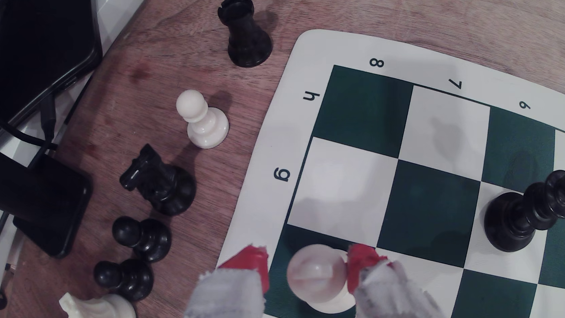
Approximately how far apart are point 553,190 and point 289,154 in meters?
0.107

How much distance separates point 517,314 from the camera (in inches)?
5.33

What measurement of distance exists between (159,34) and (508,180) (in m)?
0.190

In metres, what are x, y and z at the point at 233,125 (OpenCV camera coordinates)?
(-0.022, -0.015, 0.183)

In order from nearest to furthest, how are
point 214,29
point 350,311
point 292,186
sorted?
1. point 350,311
2. point 292,186
3. point 214,29

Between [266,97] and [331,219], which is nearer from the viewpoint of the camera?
[331,219]

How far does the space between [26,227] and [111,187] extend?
6.2cm

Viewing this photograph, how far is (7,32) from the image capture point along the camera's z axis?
9.59 inches

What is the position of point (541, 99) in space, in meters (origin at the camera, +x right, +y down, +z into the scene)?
(0.124, -0.030, 0.164)

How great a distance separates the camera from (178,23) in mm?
211

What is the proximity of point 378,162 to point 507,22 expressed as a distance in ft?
0.365

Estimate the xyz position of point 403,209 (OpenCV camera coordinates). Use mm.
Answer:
(47, 20, 159)

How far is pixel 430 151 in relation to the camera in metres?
0.165

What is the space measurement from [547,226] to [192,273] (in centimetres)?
13.9

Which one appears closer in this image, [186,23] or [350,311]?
[350,311]

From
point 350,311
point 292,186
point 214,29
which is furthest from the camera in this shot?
point 214,29

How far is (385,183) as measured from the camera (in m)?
0.163

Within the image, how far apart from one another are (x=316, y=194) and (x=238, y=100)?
2.24 inches

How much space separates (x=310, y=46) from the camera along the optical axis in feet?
0.624

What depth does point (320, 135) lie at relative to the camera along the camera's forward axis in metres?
0.174

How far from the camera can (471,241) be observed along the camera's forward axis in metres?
0.150

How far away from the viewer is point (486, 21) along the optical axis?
0.184 m
